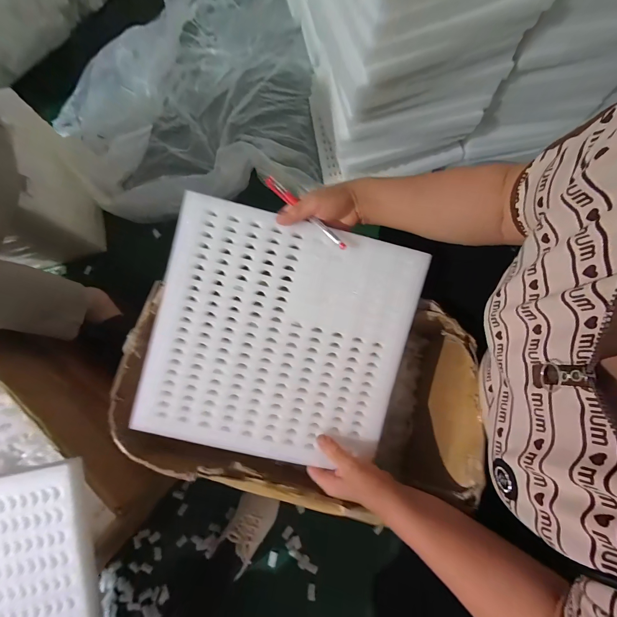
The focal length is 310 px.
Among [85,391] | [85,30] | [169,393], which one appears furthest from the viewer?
[85,30]

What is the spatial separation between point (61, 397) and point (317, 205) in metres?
0.64

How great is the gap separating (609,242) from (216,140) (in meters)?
1.07

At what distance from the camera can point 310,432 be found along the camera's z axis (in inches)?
17.08

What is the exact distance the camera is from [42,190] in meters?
0.74

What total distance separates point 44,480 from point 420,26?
92.7cm

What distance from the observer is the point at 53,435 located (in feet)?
1.71

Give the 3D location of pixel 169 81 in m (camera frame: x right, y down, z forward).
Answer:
(-0.467, -0.764, 1.026)

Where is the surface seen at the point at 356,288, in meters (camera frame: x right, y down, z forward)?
(0.068, -0.028, 0.431)

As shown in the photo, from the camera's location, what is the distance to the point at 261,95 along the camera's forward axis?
1.05 metres

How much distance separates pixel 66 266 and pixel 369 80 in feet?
3.20

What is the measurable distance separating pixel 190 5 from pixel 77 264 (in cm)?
104.8

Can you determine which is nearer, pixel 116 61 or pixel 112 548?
pixel 112 548

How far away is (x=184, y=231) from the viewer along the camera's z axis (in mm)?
413

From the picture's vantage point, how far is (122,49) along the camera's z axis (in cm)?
97.4

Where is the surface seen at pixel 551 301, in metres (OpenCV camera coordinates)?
(0.200, -0.006, 0.250)

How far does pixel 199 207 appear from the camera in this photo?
1.349 ft

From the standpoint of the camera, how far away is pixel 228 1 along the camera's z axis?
3.698 feet

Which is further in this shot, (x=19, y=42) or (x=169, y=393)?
(x=19, y=42)

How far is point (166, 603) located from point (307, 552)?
33.5 cm

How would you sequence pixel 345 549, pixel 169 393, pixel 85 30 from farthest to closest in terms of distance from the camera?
1. pixel 85 30
2. pixel 345 549
3. pixel 169 393

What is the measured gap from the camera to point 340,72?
640 mm

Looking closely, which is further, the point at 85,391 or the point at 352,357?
the point at 85,391
